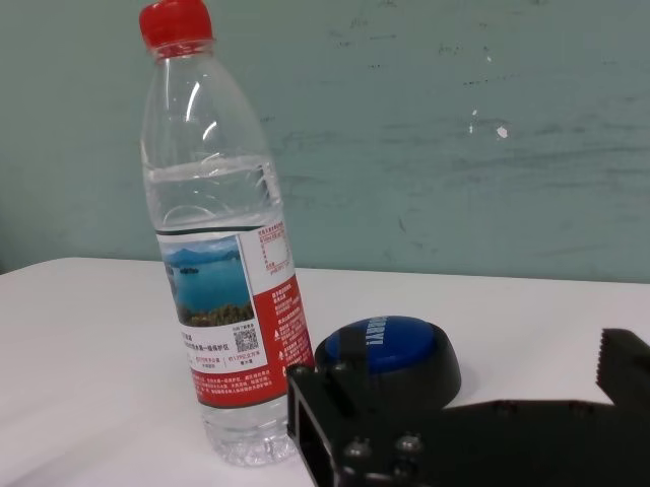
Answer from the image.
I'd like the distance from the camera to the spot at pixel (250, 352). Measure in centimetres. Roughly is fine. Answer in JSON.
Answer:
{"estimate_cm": 29}
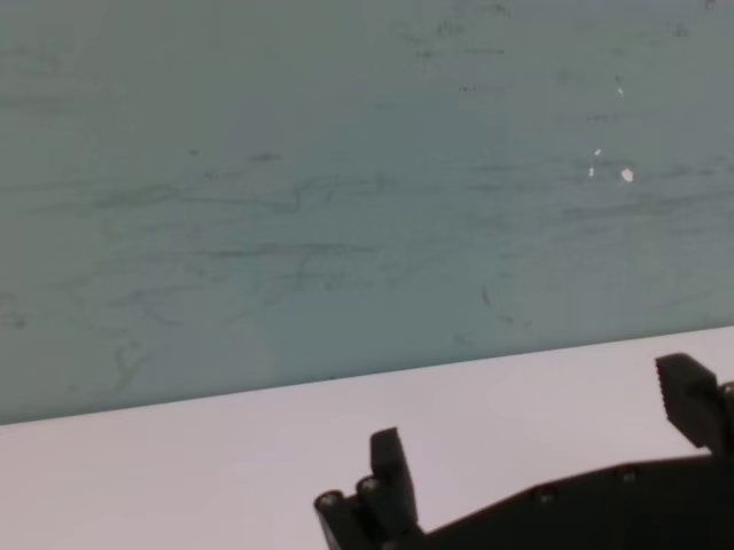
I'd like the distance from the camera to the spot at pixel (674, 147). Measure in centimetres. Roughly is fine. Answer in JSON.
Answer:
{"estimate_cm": 49}
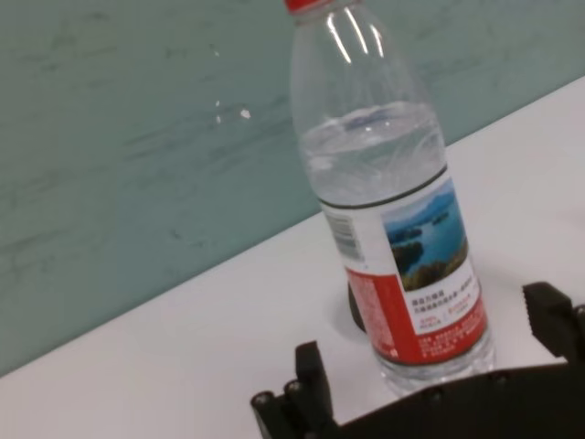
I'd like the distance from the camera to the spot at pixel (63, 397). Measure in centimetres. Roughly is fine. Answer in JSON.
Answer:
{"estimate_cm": 42}
